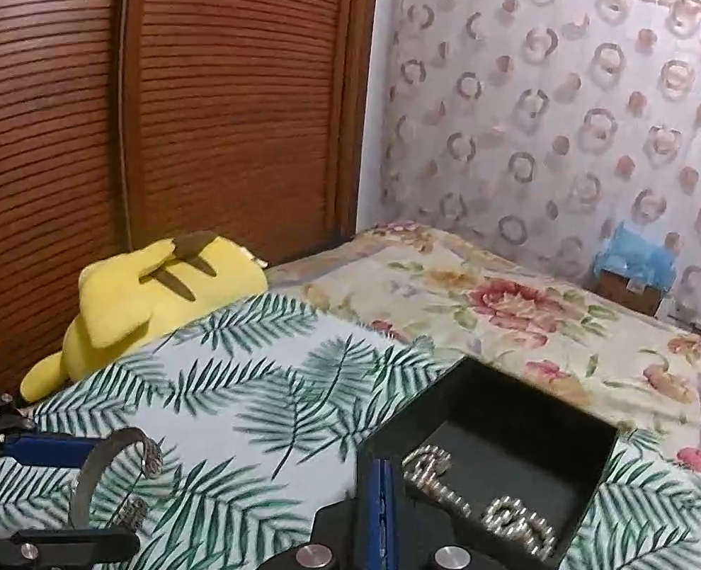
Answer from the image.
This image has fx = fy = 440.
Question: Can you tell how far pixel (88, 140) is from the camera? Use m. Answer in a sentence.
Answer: Pixel (88, 140) sits 0.750 m from the camera.

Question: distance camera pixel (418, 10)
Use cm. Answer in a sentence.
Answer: The z-distance from the camera to pixel (418, 10) is 194.6 cm.

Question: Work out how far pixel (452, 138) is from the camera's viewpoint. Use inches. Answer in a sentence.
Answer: Relative to the camera, pixel (452, 138) sits at a depth of 82.3 in.

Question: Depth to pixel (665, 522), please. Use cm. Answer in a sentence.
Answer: The distance between the lens and pixel (665, 522) is 22.0 cm.

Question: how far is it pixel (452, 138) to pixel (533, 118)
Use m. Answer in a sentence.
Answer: The 3D distance between pixel (452, 138) and pixel (533, 118) comes to 0.427 m.

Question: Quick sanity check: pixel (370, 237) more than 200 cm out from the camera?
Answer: no

